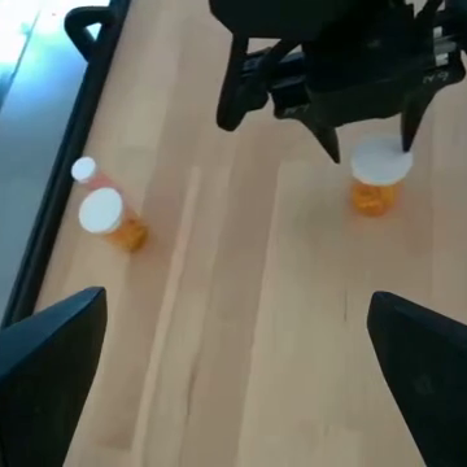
Trimming one side off the image so that the white-capped orange bottle at (380, 162) stays in, which side goes, the left or right?
left

To remove the white bottle cap at (83, 170) from the shot by discarding one half, left or right, which half goes?
left

Tapping the white bottle cap at (83, 170) on its left side as the camera sees it: will that move the white bottle cap at (83, 170) away from the white-capped orange bottle at (380, 162)?
no

